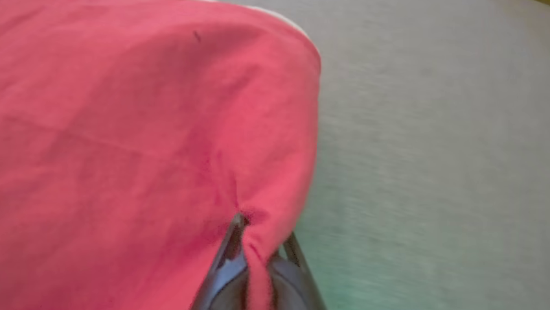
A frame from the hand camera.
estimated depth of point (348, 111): 7.2 inches
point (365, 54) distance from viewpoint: 8.4 inches
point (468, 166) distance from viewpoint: 7.0 inches
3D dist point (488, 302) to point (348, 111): 4.5 inches
